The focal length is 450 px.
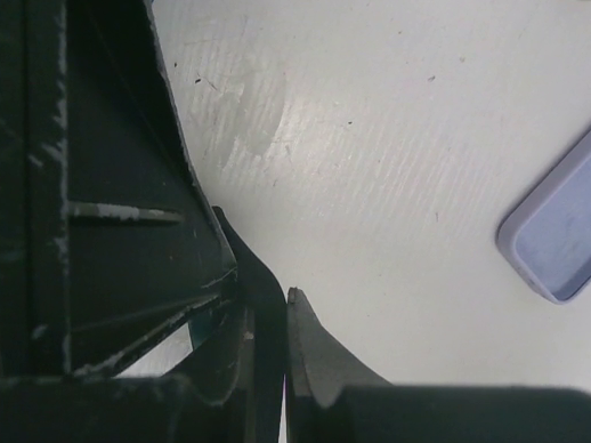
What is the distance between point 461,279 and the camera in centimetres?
25.4

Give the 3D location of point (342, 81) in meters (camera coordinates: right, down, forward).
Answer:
(0.020, -0.059, 0.192)

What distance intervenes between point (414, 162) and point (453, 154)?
0.070 ft

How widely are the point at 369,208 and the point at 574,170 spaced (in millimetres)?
114

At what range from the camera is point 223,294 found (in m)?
0.13

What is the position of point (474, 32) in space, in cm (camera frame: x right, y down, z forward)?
(7.9, -8.3, 20.4)

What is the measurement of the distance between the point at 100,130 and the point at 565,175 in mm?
239

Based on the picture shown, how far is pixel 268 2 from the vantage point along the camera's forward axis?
17.2 centimetres

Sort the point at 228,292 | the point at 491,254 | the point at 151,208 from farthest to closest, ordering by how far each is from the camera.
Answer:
1. the point at 491,254
2. the point at 228,292
3. the point at 151,208

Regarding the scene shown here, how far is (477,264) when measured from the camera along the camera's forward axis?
0.25 meters

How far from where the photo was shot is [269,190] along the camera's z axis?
0.20 metres

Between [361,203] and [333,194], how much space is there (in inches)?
0.62

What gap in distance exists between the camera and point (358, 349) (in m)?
0.25

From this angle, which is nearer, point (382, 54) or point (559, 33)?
point (382, 54)

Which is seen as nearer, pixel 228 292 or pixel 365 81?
pixel 228 292

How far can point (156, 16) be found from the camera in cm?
16.2

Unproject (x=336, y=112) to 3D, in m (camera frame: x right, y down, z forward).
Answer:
(0.017, -0.047, 0.196)

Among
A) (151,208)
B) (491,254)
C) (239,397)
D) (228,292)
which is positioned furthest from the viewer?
(491,254)

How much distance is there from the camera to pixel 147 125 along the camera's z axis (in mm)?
91

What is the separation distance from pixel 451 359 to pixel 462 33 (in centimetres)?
18.4

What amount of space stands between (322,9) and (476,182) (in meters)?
0.12

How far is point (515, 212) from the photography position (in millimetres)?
246

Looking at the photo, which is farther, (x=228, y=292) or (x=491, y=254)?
(x=491, y=254)
